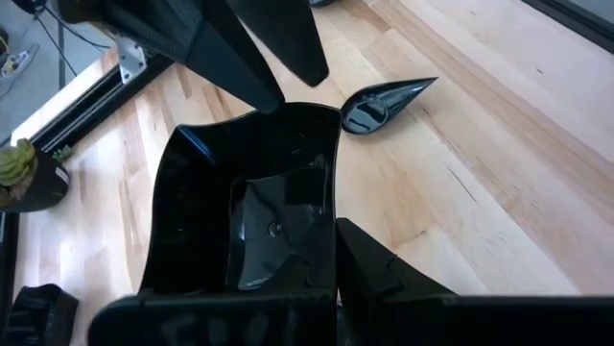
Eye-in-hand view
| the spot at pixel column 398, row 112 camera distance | 28.9 cm |
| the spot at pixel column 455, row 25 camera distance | 30.9 cm |
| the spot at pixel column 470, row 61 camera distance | 28.9 cm |
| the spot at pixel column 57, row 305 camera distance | 35.7 cm |
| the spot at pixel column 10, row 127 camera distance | 261.7 cm |
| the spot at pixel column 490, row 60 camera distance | 28.1 cm |
